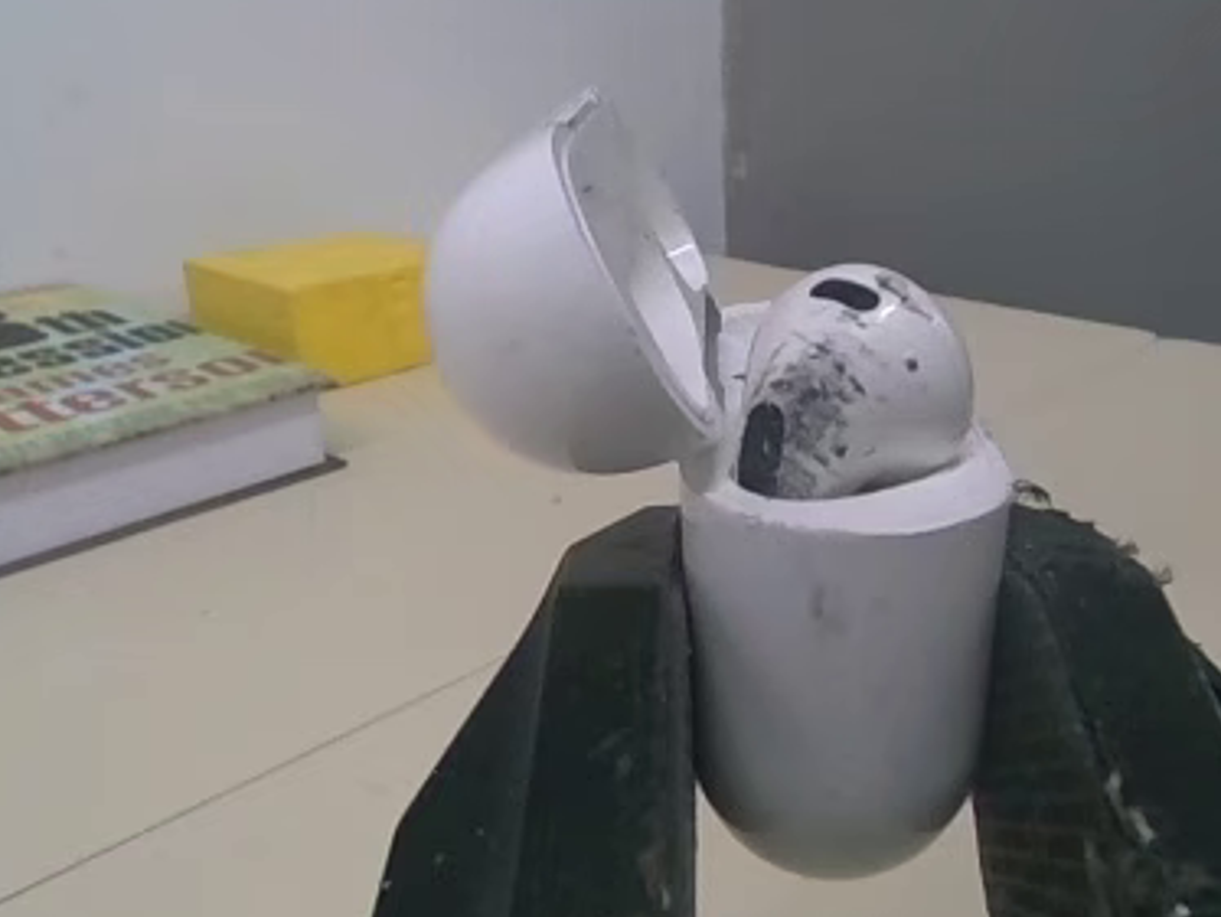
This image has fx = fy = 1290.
Which way, left or right in the camera's view, would the seated earbud located at x=860, y=367 move if kicked on the side turned away from the lid?
Answer: left
To blur out the seated earbud located at x=860, y=367 for privacy, which half of the image can stay sharp, left or right?
Answer: left
